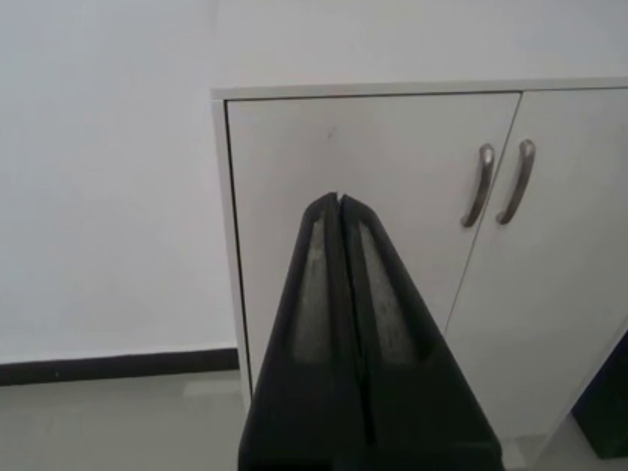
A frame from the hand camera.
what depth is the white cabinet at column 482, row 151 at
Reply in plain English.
From the lens, the white cabinet at column 482, row 151 is about 41.9 cm away.
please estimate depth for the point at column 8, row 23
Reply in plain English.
The camera sees the point at column 8, row 23 at a depth of 55.2 cm.
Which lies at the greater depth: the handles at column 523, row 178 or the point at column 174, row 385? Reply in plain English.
Of the handles at column 523, row 178 and the point at column 174, row 385, the more remote from the camera is the point at column 174, row 385.
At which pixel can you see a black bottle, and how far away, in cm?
I don't see a black bottle.
